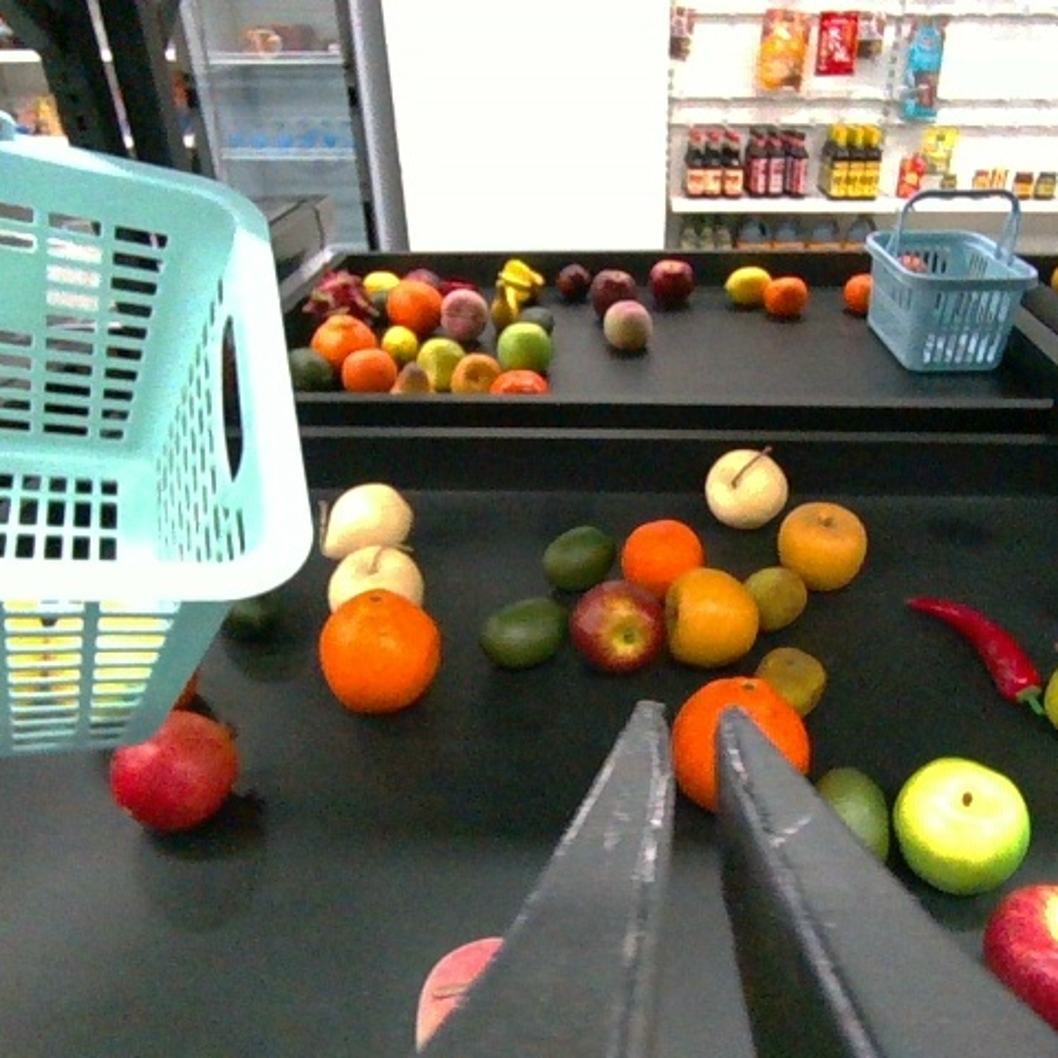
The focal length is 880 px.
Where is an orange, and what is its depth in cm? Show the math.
Position in the image: (378, 649)
Edge pixels: (380, 589), (380, 713)
Apparent span = 713 - 589 = 124 px
Physical span ~ 9.8 cm
Depth = focal length * physical span / apparent span = 880 * 9.8 / 124 = 69.5 cm
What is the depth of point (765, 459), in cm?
95.8
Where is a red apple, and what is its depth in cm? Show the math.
Position in the image: (618, 618)
Edge pixels: (609, 580), (625, 672)
Apparent span = sqrt((625 - 609)**2 + (672 - 580)**2) = 93 px
Physical span ~ 7.8 cm
Depth = focal length * physical span / apparent span = 880 * 7.8 / 93 = 73.8 cm
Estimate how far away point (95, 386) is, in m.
0.533
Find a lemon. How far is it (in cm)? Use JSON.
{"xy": [746, 287], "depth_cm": 166.3}
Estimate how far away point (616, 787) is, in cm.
8.4
